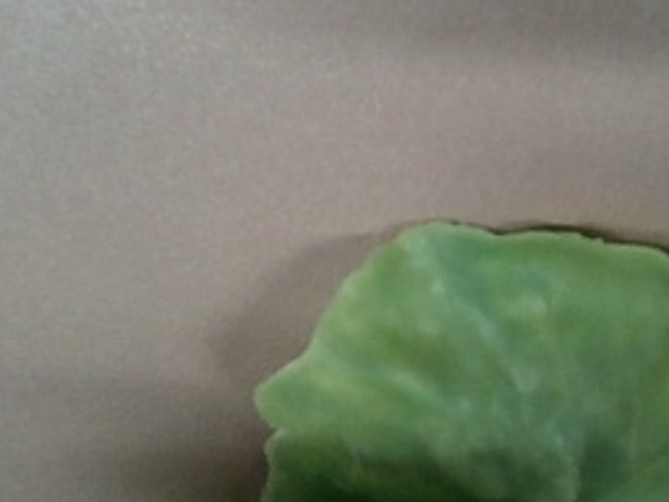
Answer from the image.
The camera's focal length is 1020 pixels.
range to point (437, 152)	6.1 in
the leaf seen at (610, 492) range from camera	6.4 in
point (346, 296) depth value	6.3 in
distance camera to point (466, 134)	6.0 in
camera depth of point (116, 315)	6.7 in
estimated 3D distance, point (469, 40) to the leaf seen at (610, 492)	3.0 in
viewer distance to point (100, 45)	6.1 in
